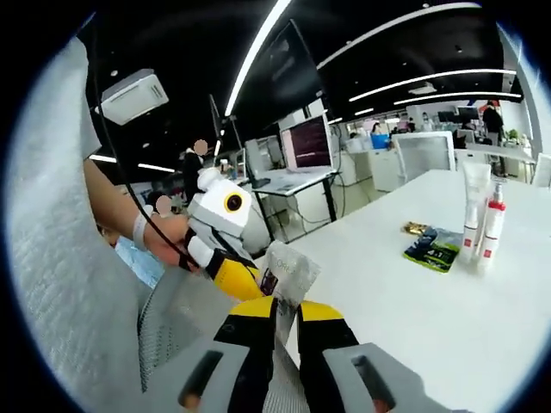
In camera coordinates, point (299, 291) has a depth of 11.2 centimeters.
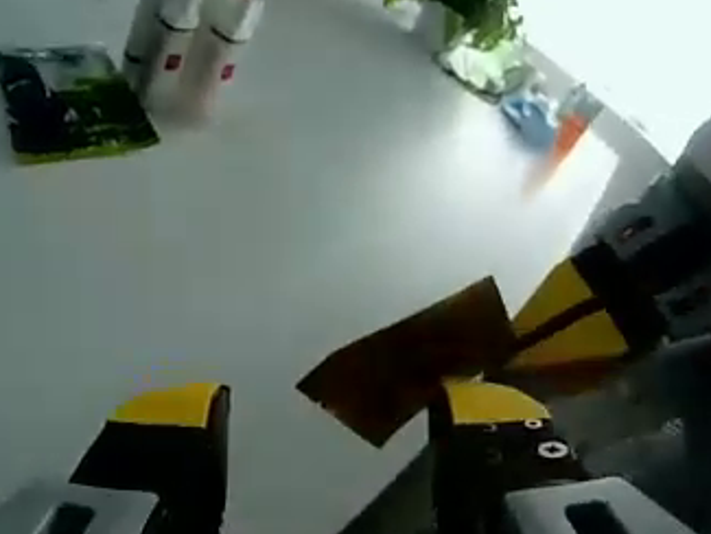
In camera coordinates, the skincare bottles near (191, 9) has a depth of 29.4 centimeters.
